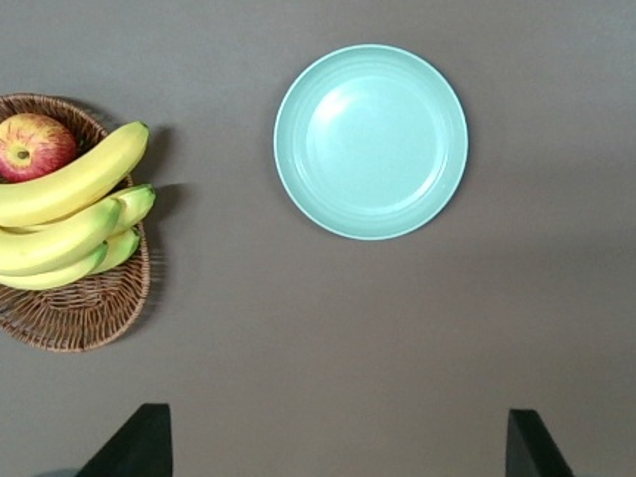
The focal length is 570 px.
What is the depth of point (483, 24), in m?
0.58
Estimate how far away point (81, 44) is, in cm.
59.1
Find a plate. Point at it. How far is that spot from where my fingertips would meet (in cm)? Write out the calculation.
Where the fingertips would meet: pixel (339, 441), depth ≈ 16.4 cm
Plate: pixel (368, 134), depth ≈ 60.4 cm
Ahead = object depth - fingertip depth = 60.4 - 16.4 = 44.0 cm
Right of the fingertips ≈ 0.3 cm
Down from the fingertips ≈ -15.8 cm
Total distance = √(ahead² + right² + down²) = √(44.0² + 0.3² + (-15.8)²) = 46.8 cm
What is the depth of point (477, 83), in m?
0.59
